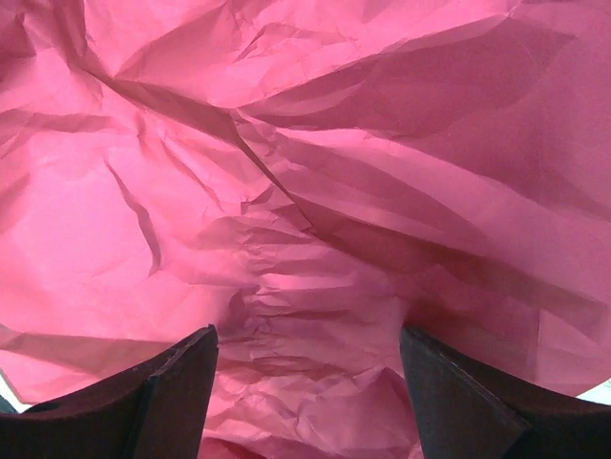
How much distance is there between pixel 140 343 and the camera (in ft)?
0.546

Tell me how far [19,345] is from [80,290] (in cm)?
4.5

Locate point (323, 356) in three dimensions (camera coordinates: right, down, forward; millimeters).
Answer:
(7, 46, 150)

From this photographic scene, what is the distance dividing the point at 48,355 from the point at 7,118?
97 millimetres

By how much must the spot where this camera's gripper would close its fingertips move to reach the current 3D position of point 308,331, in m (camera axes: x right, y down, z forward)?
(0.000, -0.002, 0.001)

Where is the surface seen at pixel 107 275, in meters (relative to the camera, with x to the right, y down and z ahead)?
(-0.075, 0.018, 0.158)

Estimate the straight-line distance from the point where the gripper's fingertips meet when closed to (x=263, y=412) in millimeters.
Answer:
44

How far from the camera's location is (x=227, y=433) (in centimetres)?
17.1

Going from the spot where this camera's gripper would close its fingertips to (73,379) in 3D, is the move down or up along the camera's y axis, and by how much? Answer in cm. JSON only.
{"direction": "down", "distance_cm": 2.6}

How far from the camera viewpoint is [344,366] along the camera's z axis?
15.1 cm

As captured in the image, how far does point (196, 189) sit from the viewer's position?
0.456 ft

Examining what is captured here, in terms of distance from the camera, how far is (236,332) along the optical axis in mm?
154

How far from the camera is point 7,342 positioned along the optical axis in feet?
0.581

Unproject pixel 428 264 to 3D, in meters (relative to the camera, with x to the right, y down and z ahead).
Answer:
(0.039, 0.011, 0.130)

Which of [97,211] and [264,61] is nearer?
[264,61]

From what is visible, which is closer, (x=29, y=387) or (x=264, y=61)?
(x=264, y=61)

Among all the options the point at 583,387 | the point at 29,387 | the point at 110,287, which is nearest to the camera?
the point at 583,387

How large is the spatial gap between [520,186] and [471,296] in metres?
0.038

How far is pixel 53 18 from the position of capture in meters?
0.133

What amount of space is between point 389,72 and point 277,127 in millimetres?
35

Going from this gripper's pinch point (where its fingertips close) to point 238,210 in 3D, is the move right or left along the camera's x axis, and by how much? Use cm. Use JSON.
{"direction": "left", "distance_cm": 2.3}

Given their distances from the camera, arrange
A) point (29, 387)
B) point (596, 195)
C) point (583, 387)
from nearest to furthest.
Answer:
point (596, 195)
point (583, 387)
point (29, 387)

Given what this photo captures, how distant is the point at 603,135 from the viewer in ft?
0.343

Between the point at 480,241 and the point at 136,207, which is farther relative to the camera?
the point at 136,207

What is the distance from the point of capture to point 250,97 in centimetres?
12.0

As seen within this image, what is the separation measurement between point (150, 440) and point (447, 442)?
67mm

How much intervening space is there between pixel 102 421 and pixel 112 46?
0.368 ft
